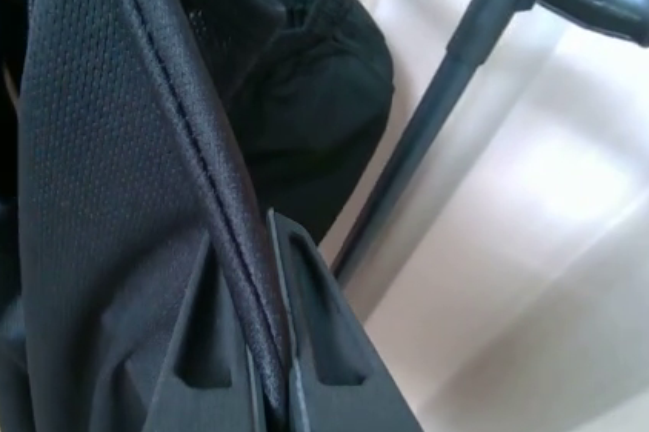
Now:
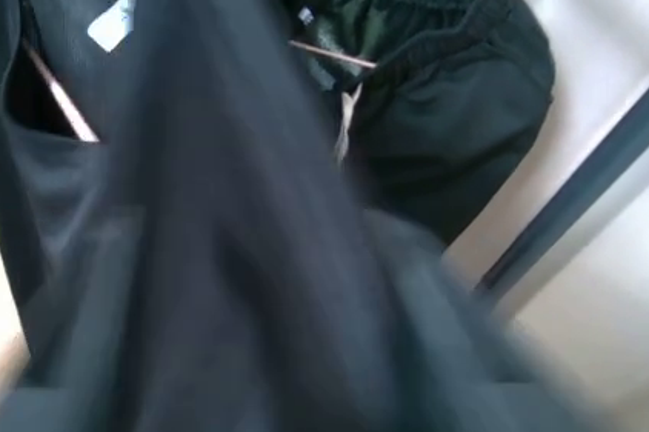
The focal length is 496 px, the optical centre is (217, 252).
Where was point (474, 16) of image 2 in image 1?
[316, 15]
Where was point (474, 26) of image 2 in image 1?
[318, 25]
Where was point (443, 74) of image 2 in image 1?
[299, 71]
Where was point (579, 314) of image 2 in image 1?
[446, 279]
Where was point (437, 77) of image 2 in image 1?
[294, 74]
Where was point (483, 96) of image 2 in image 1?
[336, 88]
